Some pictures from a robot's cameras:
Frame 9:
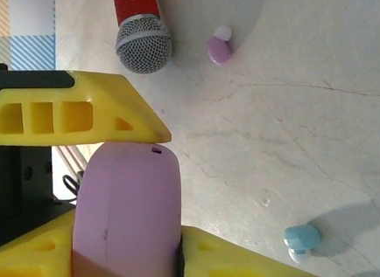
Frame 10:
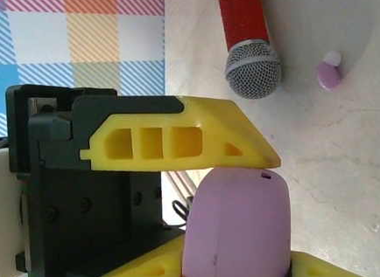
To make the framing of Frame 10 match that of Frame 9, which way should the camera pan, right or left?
right
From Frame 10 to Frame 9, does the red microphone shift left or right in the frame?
left
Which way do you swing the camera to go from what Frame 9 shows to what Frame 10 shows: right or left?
left
